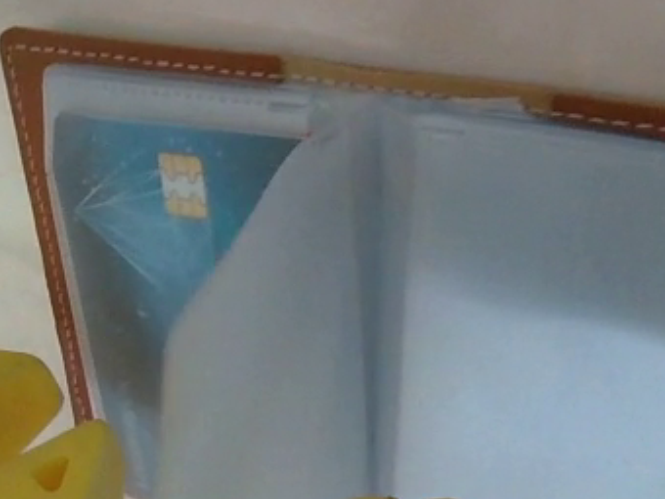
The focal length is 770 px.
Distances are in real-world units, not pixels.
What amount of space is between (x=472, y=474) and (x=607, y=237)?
2.15 inches

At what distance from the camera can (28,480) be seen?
113 millimetres

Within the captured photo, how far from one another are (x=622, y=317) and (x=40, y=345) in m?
0.137

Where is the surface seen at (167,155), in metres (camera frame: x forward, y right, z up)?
(0.134, -0.028, 0.016)

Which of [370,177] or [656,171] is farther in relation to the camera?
[370,177]

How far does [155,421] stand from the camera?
16.6 centimetres

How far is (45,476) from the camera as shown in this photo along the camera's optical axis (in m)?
0.116

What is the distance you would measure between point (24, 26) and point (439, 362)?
0.329ft

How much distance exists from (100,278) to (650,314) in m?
0.102

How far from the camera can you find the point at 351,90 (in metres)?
0.122

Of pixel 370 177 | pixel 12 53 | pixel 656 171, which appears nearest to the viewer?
pixel 656 171

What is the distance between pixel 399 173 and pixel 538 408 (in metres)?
0.046

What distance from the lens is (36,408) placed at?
138mm

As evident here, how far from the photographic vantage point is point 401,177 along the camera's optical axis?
12.3cm

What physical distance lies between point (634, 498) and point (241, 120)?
0.091 m

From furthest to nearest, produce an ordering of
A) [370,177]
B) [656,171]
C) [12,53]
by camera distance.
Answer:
1. [12,53]
2. [370,177]
3. [656,171]

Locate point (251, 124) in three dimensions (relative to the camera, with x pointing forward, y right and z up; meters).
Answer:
(0.126, -0.013, 0.020)

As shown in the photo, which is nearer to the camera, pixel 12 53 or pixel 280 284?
pixel 280 284

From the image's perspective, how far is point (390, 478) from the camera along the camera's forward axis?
0.147m

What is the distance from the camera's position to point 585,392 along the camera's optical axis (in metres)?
0.122

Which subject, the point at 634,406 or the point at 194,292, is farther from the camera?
the point at 194,292

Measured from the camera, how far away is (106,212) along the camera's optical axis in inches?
5.74

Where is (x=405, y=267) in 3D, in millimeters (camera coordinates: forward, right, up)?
(129, 13, -3)
